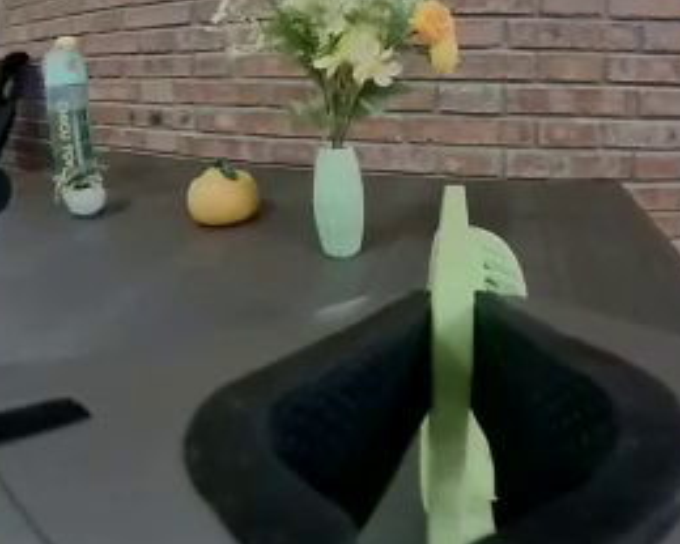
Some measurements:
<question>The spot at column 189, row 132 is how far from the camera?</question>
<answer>The depth is 35.2 inches.</answer>
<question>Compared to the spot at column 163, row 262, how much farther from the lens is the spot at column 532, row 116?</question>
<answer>3.8 inches more distance.</answer>
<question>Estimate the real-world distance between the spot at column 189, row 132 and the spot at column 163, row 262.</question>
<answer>My estimate is 20.4 inches.</answer>
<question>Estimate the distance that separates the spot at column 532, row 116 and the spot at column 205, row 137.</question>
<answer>Straight line: 27.8 inches.</answer>
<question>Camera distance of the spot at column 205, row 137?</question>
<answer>34.7 inches or so.</answer>
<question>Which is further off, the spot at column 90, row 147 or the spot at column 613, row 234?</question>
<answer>Looks like the spot at column 90, row 147.</answer>
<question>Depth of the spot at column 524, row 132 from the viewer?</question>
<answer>That's 24.1 inches.</answer>
